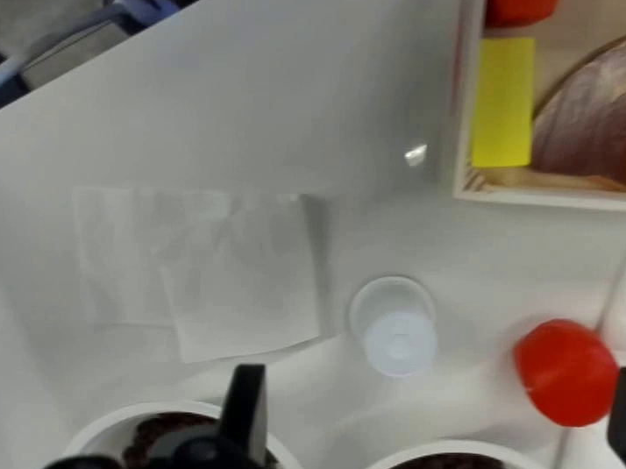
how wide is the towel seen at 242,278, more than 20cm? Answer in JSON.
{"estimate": false}
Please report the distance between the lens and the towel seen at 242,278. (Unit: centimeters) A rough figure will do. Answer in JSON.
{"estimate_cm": 38}
